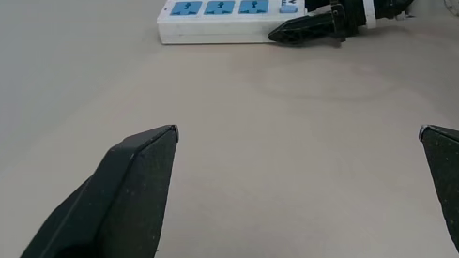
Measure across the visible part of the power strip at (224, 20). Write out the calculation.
True span ≈ 15.7 cm
Edges: (158, 22), (291, 19)
Span in the image = √((291 − 158)² + (22 − 19)²) = 133 px
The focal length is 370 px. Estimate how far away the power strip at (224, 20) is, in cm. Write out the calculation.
Distance from the camera = focal length × true span / span in the image = 370 × 15.7 / 133 = 43.7 cm
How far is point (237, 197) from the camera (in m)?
0.286
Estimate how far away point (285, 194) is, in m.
0.286
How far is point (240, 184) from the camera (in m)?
0.294
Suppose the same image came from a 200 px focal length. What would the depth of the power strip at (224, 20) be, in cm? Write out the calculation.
Distance from the camera = focal length × true span / span in the image = 200 × 15.7 / 133 = 23.6 cm
